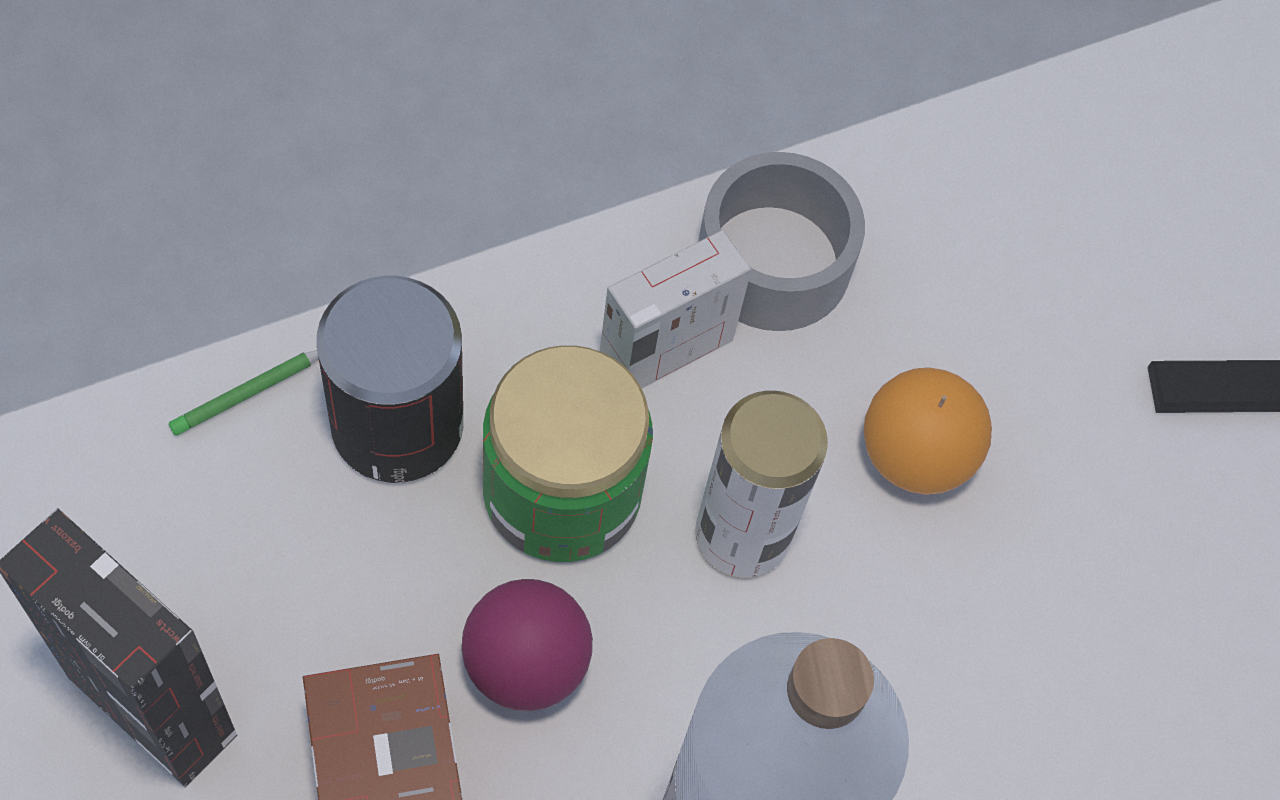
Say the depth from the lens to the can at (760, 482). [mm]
~924 mm.
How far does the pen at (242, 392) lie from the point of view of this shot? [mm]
~1058 mm.
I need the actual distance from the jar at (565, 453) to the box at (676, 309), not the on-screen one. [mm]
~113 mm.
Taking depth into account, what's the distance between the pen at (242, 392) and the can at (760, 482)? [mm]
~314 mm.
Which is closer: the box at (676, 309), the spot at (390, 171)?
The box at (676, 309).
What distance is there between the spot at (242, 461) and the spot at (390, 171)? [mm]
~986 mm.
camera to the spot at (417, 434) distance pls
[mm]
~996 mm.
